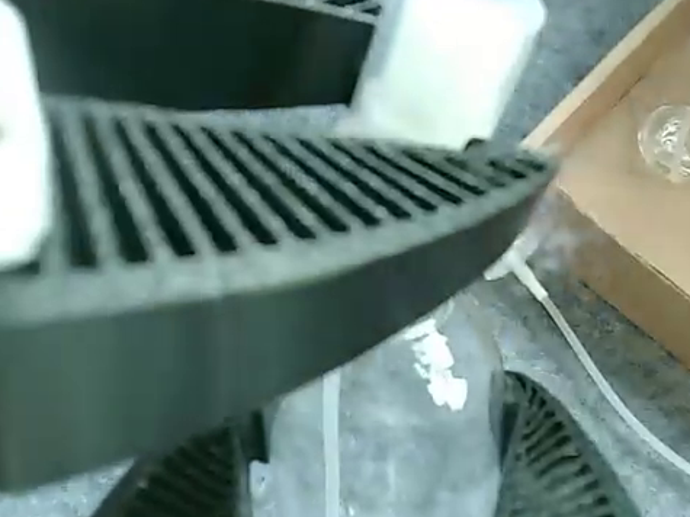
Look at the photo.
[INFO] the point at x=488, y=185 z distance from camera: 9 centimeters
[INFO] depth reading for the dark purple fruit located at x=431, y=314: Not in this picture
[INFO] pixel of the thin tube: x=619, y=407
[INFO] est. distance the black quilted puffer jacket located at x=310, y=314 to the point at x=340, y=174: Black quilted puffer jacket not found
